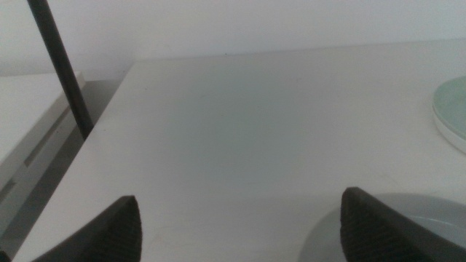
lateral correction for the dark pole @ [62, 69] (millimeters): left by 212
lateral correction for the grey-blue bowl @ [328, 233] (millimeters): right by 72
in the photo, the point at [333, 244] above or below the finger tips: below
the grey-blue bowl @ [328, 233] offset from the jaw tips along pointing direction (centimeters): 11.6
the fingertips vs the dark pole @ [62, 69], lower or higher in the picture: lower
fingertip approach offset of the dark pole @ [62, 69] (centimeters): 30.9
